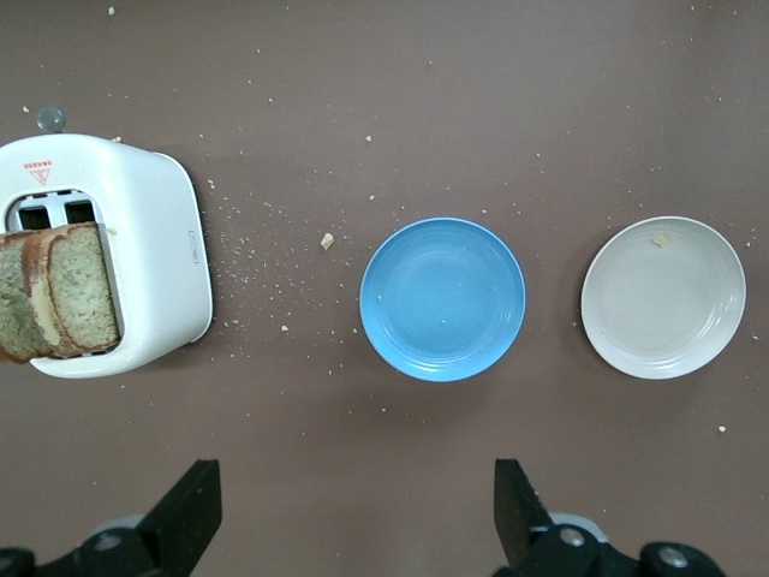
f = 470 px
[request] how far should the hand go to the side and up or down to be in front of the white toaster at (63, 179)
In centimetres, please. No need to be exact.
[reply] Left by 28 cm and up by 14 cm
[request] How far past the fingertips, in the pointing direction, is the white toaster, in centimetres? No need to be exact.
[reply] 25 cm
